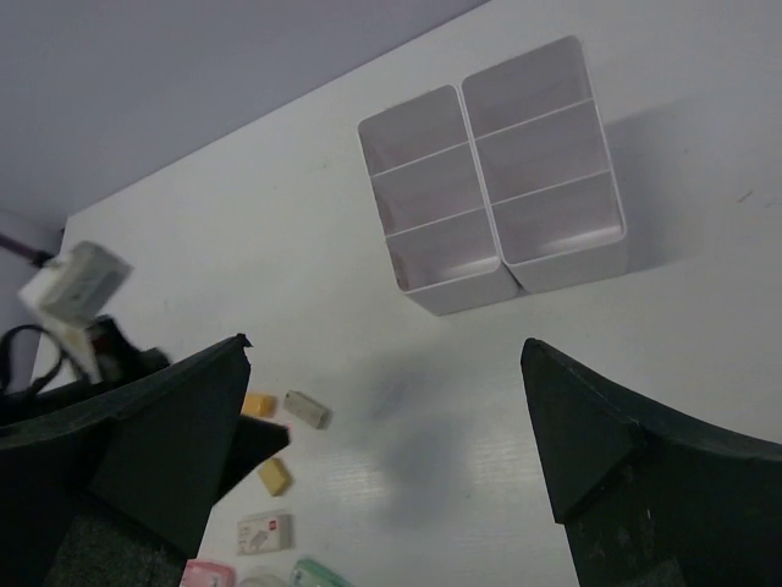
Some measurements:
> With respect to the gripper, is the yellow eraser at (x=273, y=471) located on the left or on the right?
left
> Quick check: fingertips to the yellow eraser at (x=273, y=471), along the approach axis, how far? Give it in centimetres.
8.9
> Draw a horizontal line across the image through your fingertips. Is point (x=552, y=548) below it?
yes
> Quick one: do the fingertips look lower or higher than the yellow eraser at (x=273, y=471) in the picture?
higher
